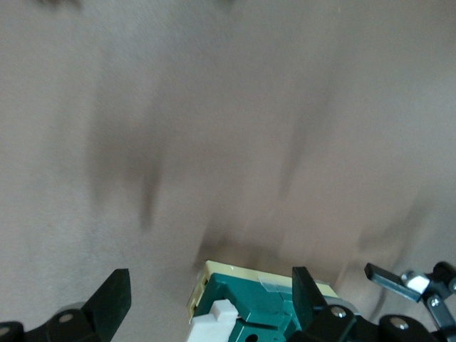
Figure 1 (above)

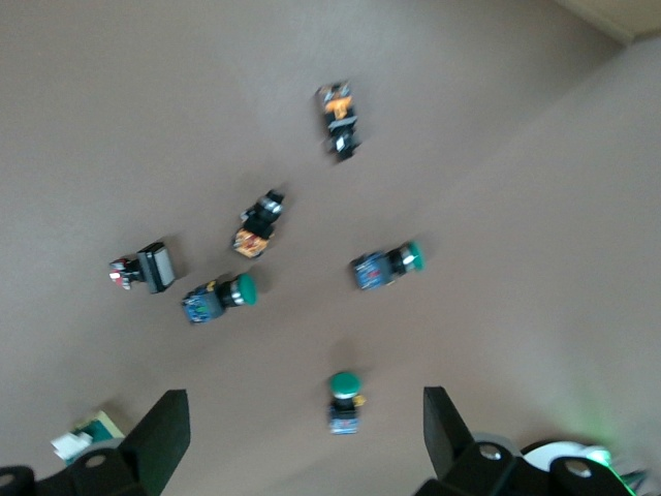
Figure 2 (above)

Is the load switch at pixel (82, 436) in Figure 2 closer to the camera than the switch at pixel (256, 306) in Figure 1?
no
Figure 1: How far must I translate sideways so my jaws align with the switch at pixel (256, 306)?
right by 2.8 cm
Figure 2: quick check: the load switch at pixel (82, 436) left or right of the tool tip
left
